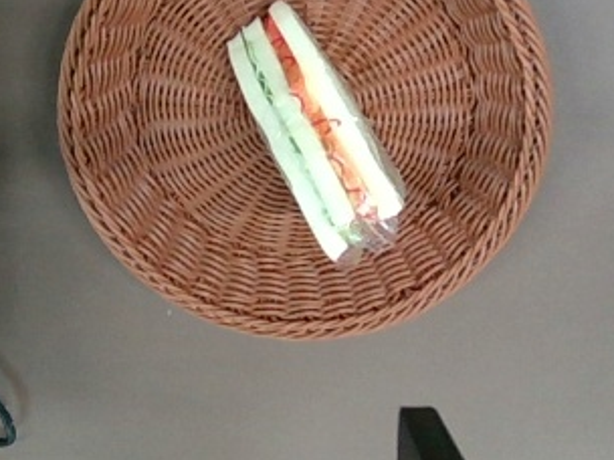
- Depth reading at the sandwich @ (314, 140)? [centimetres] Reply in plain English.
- About 42.4 cm.
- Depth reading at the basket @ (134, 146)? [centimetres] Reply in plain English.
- About 50.7 cm.
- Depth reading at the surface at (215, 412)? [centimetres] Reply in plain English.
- About 62.1 cm.
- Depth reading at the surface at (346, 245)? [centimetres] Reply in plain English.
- About 41.4 cm.
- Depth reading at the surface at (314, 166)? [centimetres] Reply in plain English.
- About 42.1 cm.
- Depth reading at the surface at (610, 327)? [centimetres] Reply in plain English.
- About 58.7 cm.
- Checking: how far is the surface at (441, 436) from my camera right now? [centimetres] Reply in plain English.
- It's about 14.4 cm away.
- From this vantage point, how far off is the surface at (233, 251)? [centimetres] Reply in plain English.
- The depth is 54.1 cm.
